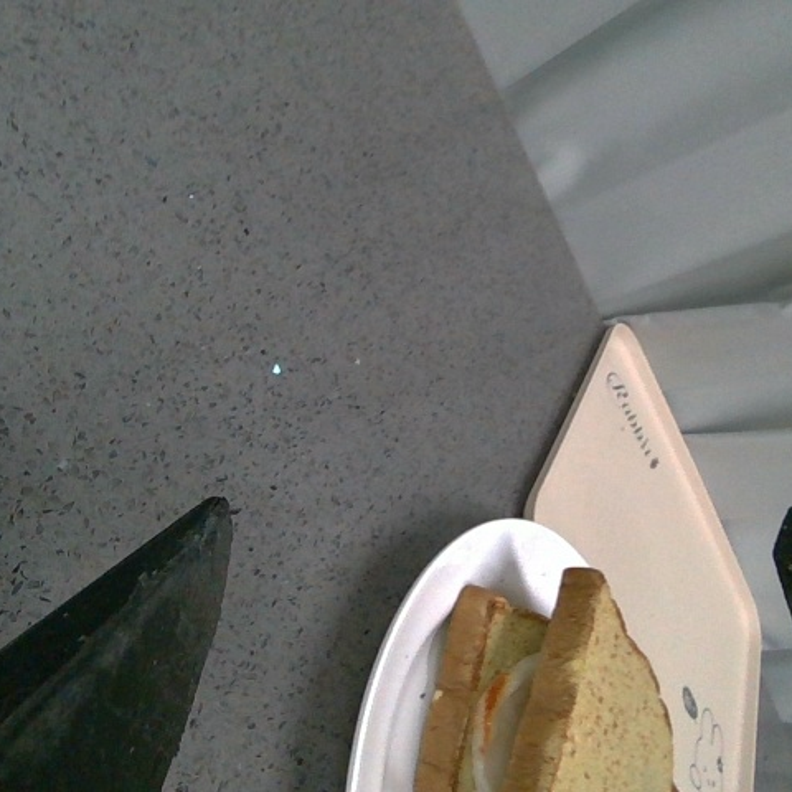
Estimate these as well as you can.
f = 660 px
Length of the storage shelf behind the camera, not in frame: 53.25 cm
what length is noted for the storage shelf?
The storage shelf is noted as 53.25 cm long.
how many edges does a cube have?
12 edges
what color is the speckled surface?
The speckled surface is grey.
How far forward must the end effector still travel before its fingertips come level with the plate @ (x=396, y=660)? A rough figure will do.
9 cm
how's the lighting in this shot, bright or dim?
The lighting is fairly dim and flat.
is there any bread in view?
Yes, there is bread in view near the bottom of the photo.
